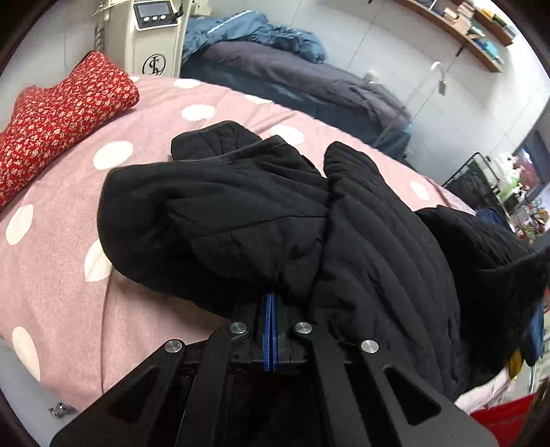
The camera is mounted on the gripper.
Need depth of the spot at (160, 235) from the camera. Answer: 12.2 centimeters.
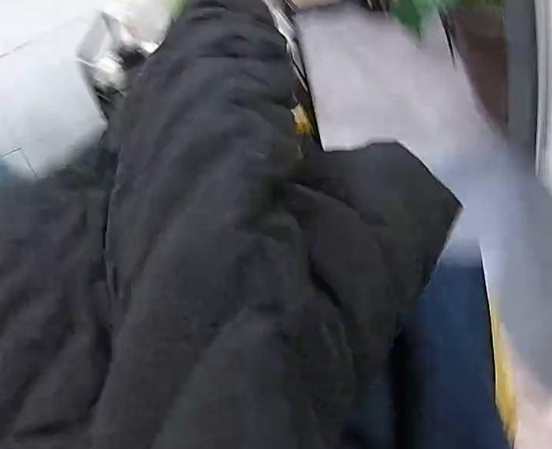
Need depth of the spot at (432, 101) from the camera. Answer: 236.6 centimeters.
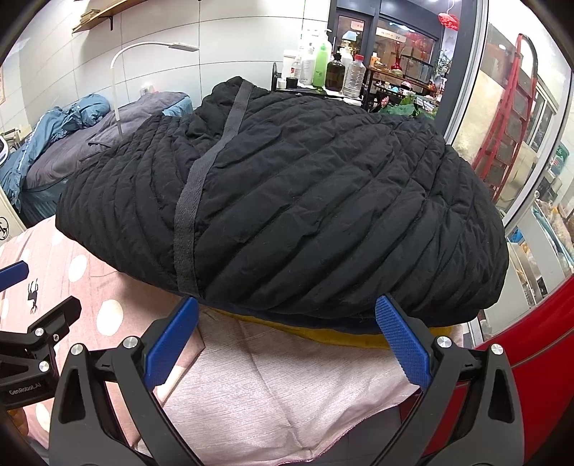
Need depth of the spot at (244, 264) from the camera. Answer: 13.4 centimeters.
